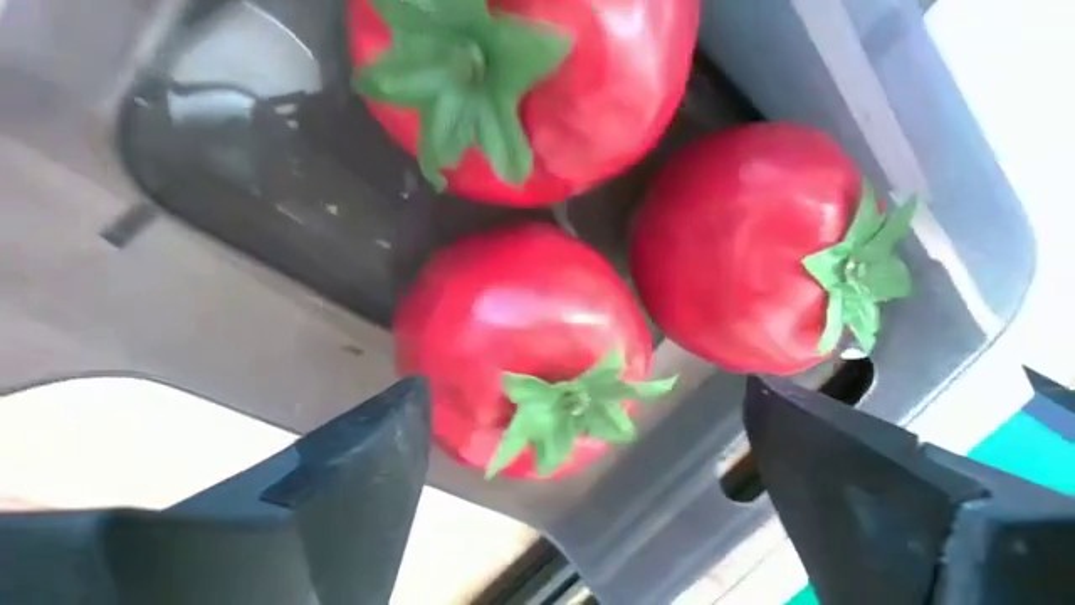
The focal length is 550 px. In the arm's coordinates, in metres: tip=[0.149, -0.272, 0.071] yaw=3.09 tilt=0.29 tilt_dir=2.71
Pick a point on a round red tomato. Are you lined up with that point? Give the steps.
Round red tomato: at (521, 330)
Where the gripper would land: (560, 332)
Gap right in the picture ≈ -0.009 m
Gap up in the picture ≈ 0.002 m
Picture right, in the arm's axes = (cos(yaw), sin(yaw)) = (cos(3.09), sin(3.09)) = (-0.999, 0.052)
Picture up, in the arm's axes = (-sin(yaw), cos(yaw)) = (-0.052, -0.999)
Move = gap right × picture right + gap up × picture up = -0.009 × (-0.999, 0.052) + 0.002 × (-0.052, -0.999) = (0.009, -0.002) m
New position = tip + move = (0.149, -0.272) + (0.009, -0.002) = (0.158, -0.274) m
Distance to move = √(0.009² + (-0.002)²) = 0.009 m
Lined up (within 0.02 m)? 0.009 < 0.02, so yes
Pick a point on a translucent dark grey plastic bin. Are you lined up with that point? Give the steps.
Translucent dark grey plastic bin: at (225, 224)
Where the gripper would land: (560, 332)
Gap right in the picture ≈ -0.082 m
Gap up in the picture ≈ 0.017 m
Picture right, in the arm's axes = (cos(yaw), sin(yaw)) = (cos(3.09), sin(3.09)) = (-0.999, 0.052)
Picture up, in the arm's axes = (-sin(yaw), cos(yaw)) = (-0.052, -0.999)
Move = gap right × picture right + gap up × picture up = -0.082 × (-0.999, 0.052) + 0.017 × (-0.052, -0.999) = (0.081, -0.021) m
New position = tip + move = (0.149, -0.272) + (0.081, -0.021) = (0.230, -0.293) m
Distance to move = √(0.081² + (-0.021)²) = 0.084 m
Lined up (within 0.02 m)? 0.084 ≥ 0.02, so no
